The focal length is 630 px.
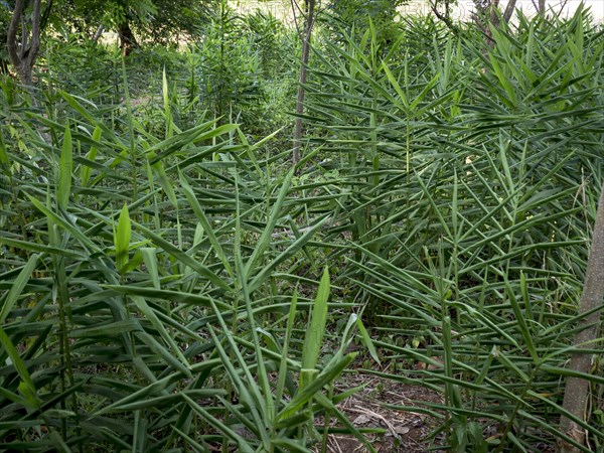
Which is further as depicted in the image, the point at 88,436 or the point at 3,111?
the point at 3,111

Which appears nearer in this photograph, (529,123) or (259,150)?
(529,123)

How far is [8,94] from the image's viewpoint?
1772 millimetres

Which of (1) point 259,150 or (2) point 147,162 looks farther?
(1) point 259,150

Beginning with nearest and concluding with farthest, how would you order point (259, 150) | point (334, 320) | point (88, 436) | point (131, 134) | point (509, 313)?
point (88, 436) < point (131, 134) < point (509, 313) < point (334, 320) < point (259, 150)

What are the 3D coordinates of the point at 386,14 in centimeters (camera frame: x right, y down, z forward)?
(56, -141, 418)

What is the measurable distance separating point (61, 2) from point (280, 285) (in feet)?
8.34

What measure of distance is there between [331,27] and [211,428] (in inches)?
152

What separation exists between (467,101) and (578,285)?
5.34 feet

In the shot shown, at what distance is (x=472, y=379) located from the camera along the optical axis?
1.60 meters

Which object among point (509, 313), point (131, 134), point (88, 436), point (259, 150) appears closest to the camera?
point (88, 436)

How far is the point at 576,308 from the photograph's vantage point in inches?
52.5

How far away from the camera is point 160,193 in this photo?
1690 millimetres

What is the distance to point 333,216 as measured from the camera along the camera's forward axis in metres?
1.94

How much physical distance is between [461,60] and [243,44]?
9.68ft

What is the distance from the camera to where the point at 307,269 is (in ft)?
7.45

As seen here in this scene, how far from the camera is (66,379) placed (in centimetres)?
134

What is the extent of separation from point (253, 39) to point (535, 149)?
4447 mm

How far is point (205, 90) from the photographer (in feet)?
13.3

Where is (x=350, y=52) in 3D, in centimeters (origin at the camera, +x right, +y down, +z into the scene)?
(21, -74, 266)

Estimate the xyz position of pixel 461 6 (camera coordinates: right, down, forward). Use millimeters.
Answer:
(1296, -1787, 5102)

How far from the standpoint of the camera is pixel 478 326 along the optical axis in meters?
1.25

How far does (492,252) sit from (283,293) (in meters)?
0.68
